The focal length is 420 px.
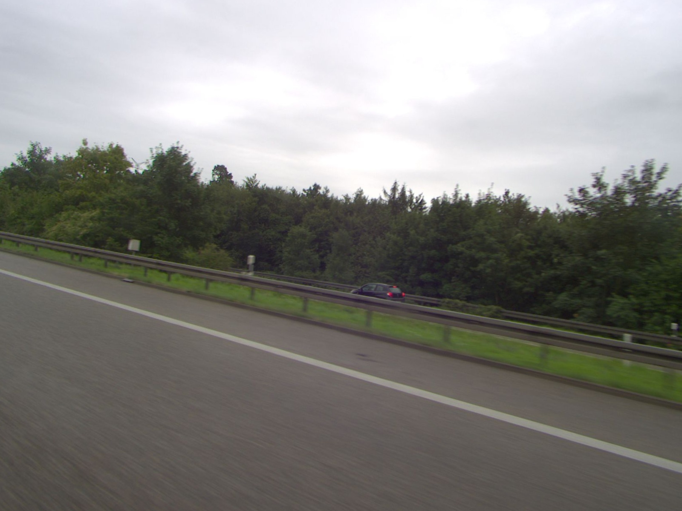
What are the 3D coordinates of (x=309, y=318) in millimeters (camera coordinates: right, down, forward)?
(-770, 1511, 10441)

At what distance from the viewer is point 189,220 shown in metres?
26.2

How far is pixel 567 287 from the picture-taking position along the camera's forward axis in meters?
28.0

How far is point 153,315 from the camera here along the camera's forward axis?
8.49m

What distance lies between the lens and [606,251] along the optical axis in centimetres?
2431

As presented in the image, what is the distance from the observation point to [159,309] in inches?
364

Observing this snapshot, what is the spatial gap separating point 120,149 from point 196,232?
331 inches

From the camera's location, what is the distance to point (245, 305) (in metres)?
11.4

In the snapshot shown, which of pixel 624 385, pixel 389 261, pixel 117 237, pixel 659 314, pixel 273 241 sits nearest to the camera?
pixel 624 385

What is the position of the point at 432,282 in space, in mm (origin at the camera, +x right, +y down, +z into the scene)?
(8680, 2506, 39821)

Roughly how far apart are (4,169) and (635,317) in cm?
4972

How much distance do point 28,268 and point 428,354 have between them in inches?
544

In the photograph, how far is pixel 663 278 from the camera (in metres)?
19.9

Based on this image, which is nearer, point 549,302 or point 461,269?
point 549,302

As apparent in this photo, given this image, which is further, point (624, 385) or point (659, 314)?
point (659, 314)

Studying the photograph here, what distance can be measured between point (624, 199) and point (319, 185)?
60.1 m

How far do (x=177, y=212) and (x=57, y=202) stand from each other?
747cm

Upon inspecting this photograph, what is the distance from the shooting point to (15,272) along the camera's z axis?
12.6m

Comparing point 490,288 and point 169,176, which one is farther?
point 490,288

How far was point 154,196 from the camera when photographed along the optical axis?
2482cm

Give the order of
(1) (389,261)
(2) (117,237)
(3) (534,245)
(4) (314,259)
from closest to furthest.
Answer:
(2) (117,237) < (3) (534,245) < (1) (389,261) < (4) (314,259)

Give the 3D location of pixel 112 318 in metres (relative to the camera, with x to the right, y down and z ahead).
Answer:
(-4.12, 1.09, 7.68)

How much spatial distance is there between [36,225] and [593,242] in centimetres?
3563
